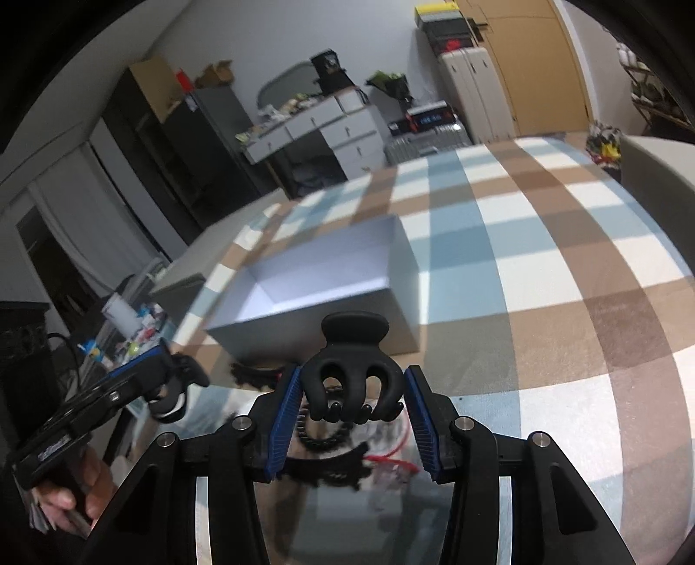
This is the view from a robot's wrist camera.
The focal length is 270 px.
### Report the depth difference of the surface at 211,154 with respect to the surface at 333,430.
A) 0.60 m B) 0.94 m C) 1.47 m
C

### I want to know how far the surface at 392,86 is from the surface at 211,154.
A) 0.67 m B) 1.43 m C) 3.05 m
B

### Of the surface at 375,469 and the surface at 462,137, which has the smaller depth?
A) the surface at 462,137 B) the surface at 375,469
B

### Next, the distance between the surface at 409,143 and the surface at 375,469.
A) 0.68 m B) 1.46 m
B

